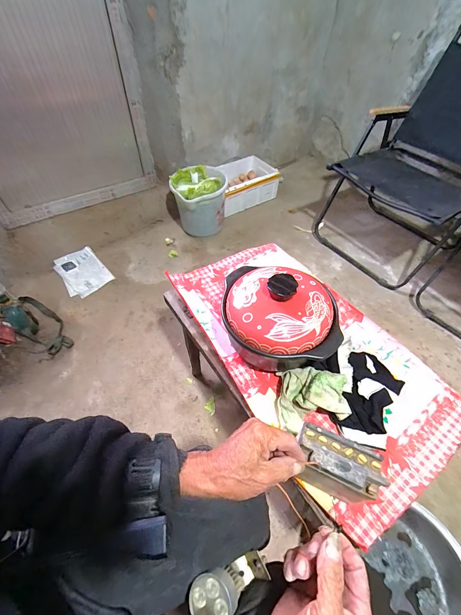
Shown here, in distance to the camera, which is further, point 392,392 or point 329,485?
point 392,392

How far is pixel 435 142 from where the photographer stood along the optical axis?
51.06 inches

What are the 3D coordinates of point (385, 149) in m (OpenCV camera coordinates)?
(0.740, -0.757, 1.304)

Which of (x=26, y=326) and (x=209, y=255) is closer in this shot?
(x=26, y=326)

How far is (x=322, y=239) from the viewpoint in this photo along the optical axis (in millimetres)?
1393

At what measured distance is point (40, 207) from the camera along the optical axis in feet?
4.006

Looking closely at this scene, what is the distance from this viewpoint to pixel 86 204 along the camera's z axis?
1.314m

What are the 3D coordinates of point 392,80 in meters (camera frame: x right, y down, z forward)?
(0.883, -1.235, 1.490)

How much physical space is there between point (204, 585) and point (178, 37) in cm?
184.3

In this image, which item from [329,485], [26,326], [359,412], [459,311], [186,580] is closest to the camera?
[186,580]

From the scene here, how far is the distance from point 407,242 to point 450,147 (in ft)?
1.459

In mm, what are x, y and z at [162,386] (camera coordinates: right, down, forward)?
(-228, 266, 912)

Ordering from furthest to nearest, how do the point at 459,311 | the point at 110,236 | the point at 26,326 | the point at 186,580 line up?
the point at 110,236 → the point at 459,311 → the point at 26,326 → the point at 186,580

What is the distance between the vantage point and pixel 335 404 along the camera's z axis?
0.507m

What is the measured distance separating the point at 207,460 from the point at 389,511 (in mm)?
364

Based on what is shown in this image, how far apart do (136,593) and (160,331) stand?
804mm

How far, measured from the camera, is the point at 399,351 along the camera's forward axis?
628 mm

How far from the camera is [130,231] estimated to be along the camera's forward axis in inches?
54.34

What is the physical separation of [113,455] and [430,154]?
176.6 centimetres

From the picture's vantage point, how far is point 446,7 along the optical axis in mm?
1206

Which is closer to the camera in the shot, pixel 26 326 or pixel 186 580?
pixel 186 580

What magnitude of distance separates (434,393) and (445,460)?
13.6 centimetres

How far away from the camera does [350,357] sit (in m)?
0.581
